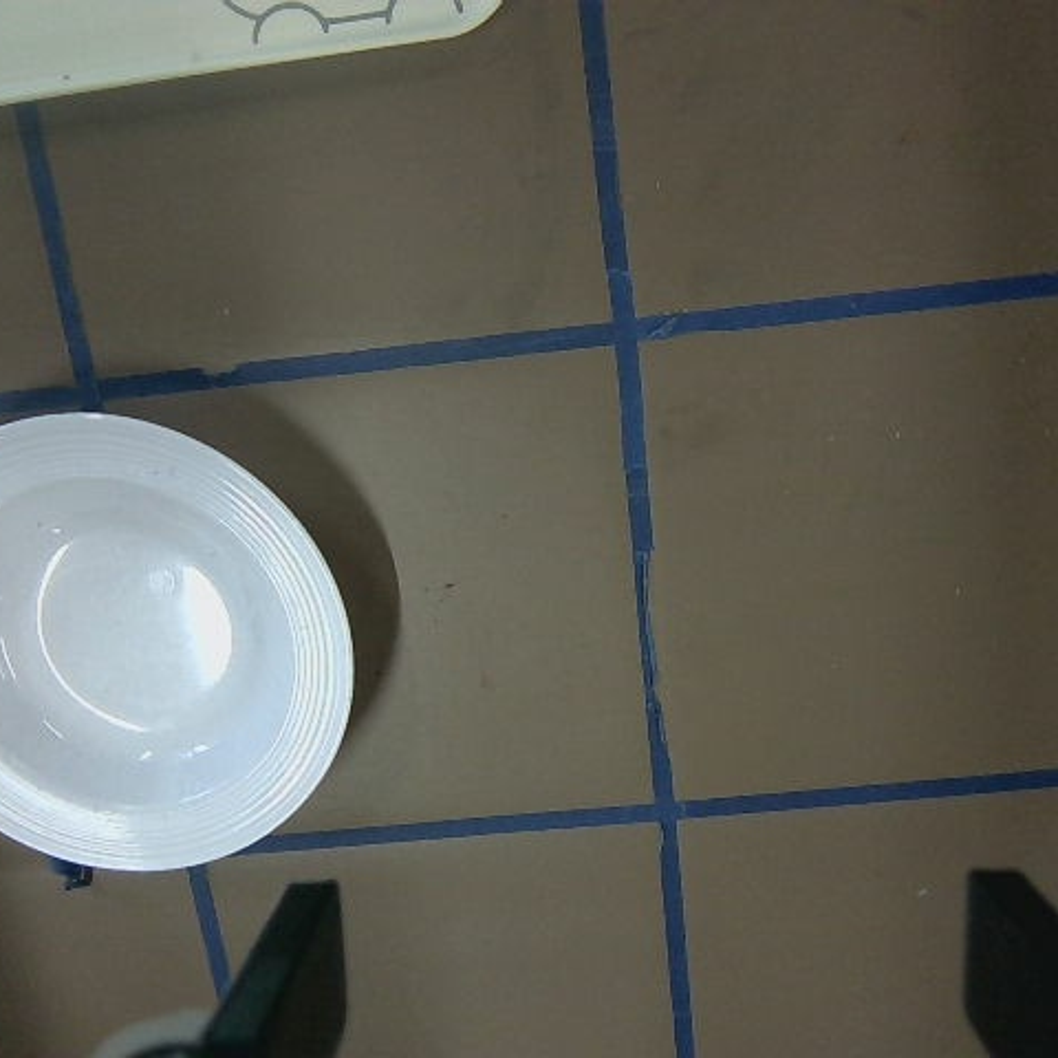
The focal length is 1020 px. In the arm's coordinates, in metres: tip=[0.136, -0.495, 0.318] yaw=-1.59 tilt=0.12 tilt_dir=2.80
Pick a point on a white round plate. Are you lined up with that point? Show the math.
White round plate: pixel (113, 638)
Where the gripper would land: (624, 512)
Error right in the picture ≈ -0.247 m
Error up in the picture ≈ -0.059 m
Picture right, in the arm's axes = (cos(yaw), sin(yaw)) = (cos(-1.59), sin(-1.59)) = (-0.019, -1.000)
Picture up, in the arm's axes = (-sin(yaw), cos(yaw)) = (1.000, -0.019)
Move = error right × picture right + error up × picture up = -0.247 × (-0.019, -1.000) + (-0.059) × (1.000, -0.019) = (-0.054, 0.248) m
New position = tip + move = (0.136, -0.495) + (-0.054, 0.248) = (0.082, -0.247) m
Length of the move = √((-0.054)² + 0.248²) = 0.254 m
Lined up (within 0.02 m)? 0.254 ≥ 0.02, so no
